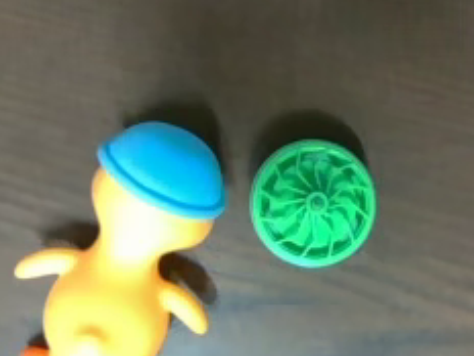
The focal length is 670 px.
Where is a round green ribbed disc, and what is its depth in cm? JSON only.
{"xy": [315, 191], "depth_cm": 26.8}
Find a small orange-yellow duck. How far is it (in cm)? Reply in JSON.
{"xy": [115, 303], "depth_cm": 25.3}
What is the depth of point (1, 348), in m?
0.292
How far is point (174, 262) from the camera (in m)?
0.294
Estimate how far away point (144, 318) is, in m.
0.258
